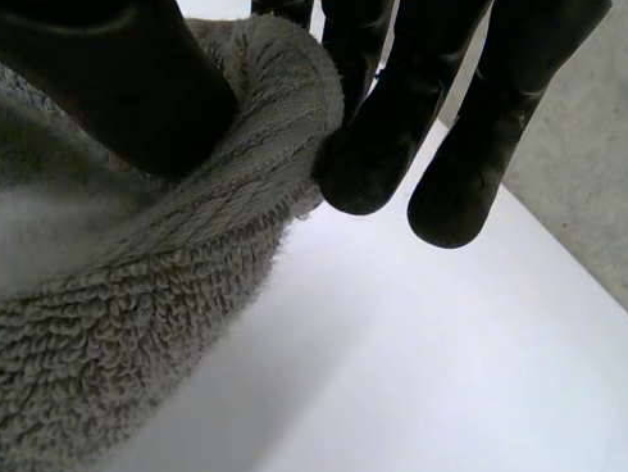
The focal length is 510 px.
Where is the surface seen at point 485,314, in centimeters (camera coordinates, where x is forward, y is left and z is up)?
(44.3, -14.8, -6.9)

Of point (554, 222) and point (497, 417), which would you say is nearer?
point (497, 417)

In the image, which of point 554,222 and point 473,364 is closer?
point 473,364

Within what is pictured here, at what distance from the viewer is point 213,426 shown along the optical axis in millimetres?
259

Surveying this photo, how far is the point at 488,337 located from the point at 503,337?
0.72 inches

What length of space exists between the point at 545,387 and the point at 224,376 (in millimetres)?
282

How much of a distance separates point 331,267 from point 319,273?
0.015 m

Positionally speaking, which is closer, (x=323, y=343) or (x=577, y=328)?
(x=323, y=343)

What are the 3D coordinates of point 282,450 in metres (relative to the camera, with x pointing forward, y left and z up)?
(0.272, 0.017, -0.117)

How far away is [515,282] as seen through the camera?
505 mm

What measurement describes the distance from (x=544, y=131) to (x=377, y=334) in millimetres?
373

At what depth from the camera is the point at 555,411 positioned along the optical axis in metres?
0.409

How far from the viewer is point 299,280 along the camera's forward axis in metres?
0.354

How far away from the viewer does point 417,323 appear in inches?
15.31

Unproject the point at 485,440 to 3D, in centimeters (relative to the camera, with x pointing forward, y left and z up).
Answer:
(34.9, -11.8, -14.1)

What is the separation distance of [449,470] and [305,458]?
103 millimetres

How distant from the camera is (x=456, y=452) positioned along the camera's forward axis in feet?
1.084

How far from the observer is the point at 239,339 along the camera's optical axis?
0.300 metres

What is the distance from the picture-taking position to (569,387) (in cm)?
43.9

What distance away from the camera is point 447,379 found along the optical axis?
0.368 meters

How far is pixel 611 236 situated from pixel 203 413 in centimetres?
52.5
